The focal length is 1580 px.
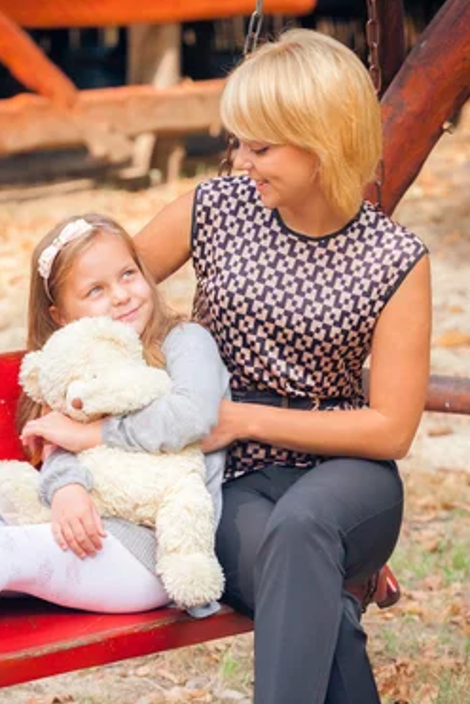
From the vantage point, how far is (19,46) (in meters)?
9.76

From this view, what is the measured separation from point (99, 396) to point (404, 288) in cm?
63

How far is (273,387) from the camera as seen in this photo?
323 cm

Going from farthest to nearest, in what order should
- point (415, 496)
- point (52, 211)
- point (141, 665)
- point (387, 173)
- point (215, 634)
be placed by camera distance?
point (52, 211) > point (415, 496) > point (141, 665) > point (387, 173) > point (215, 634)

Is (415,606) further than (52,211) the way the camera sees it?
No

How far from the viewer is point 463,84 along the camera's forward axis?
12.7 feet

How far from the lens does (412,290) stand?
3072 millimetres

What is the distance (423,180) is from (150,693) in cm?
711

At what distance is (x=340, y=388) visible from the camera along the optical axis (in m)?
3.23

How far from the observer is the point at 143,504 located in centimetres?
305

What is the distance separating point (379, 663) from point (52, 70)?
6.28 m

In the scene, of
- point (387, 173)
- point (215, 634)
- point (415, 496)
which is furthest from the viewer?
point (415, 496)

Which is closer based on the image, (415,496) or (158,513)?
(158,513)

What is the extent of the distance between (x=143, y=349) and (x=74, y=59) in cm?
1008

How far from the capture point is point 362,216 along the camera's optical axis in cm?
318

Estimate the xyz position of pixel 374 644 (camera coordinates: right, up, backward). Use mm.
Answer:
(412, -864, -4645)

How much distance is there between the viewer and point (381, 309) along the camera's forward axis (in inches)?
121

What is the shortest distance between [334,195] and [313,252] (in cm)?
14

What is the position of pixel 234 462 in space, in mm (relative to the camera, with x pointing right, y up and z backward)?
(-2, -229, -3251)

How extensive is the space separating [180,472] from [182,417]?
0.35 feet

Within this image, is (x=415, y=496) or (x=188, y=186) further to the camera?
(x=188, y=186)

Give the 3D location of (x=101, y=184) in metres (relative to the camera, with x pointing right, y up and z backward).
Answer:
(-0.92, 1.15, -10.89)

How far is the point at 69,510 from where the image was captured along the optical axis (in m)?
3.02
